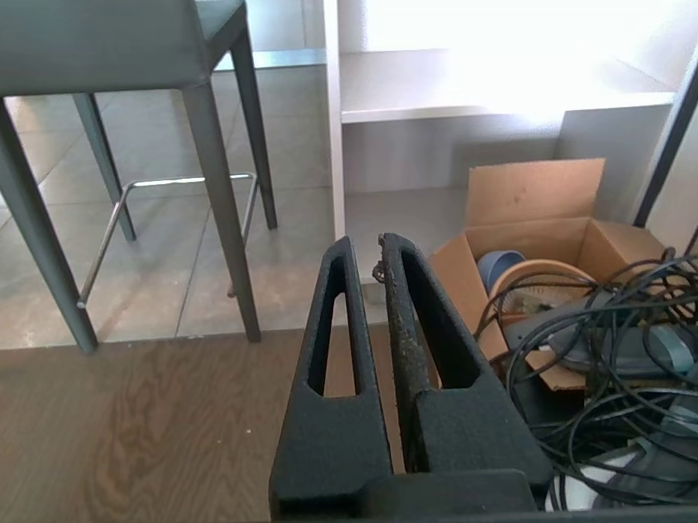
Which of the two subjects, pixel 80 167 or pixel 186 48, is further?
pixel 80 167

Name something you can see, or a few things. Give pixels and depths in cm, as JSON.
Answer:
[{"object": "grey stool", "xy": [53, 37], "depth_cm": 64.1}]

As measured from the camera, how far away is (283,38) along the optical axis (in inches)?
88.84

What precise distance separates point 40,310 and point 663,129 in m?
1.331

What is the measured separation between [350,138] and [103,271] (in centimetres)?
70.9

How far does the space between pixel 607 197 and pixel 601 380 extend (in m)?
0.614

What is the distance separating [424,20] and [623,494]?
2.987 ft

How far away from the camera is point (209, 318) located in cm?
107.4

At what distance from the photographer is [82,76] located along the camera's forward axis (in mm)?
677

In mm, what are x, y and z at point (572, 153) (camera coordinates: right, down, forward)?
(522, -254, 1139)

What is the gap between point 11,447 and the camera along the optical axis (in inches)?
33.11

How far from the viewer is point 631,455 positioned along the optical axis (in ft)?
1.621

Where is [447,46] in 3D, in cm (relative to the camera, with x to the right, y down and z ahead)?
(21.0, -45.8, 103.6)

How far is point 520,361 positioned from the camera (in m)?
0.640

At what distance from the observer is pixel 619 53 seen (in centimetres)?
92.6

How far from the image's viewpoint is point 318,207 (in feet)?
4.633

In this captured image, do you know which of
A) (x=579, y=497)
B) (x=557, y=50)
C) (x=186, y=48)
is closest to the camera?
(x=579, y=497)

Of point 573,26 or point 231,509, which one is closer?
point 231,509
